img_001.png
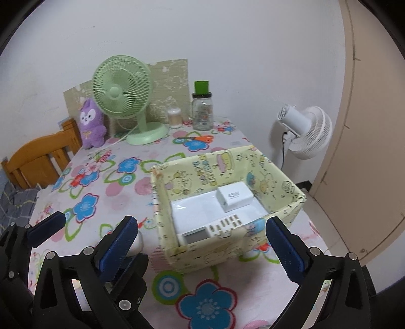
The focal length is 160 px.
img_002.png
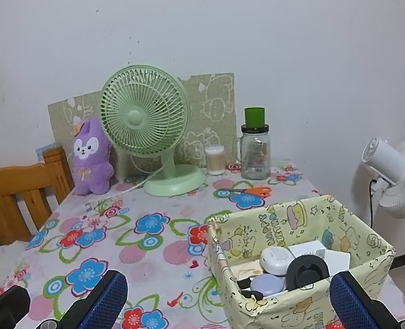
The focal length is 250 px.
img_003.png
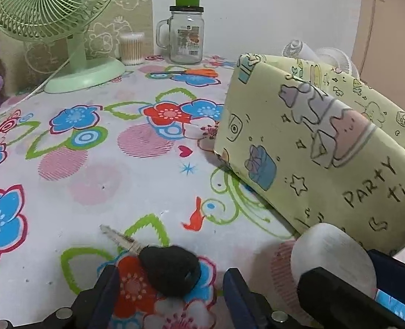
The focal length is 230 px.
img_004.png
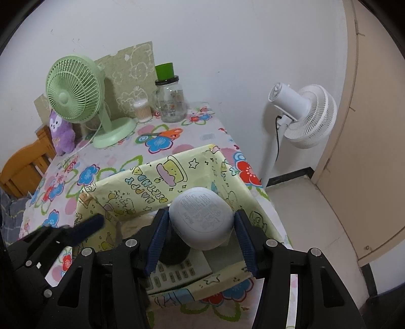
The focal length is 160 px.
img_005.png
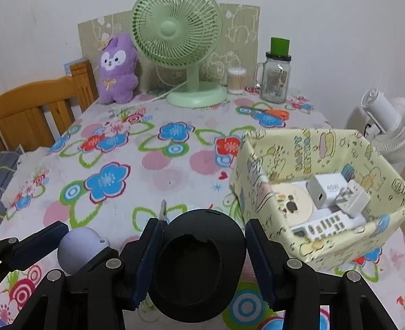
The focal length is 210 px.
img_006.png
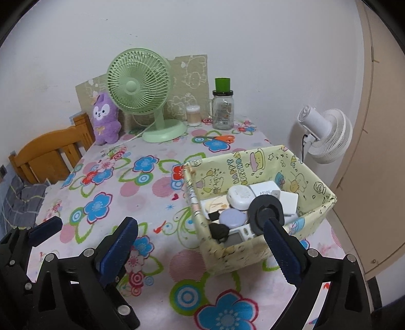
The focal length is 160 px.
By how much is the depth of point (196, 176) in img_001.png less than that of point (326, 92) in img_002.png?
43.5 centimeters.

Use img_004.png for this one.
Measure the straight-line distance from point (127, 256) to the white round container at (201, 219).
About 6.0 centimeters.

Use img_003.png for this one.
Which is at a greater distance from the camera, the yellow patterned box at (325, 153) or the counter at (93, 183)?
The counter.

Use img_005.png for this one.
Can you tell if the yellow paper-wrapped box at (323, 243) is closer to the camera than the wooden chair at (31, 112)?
Yes.

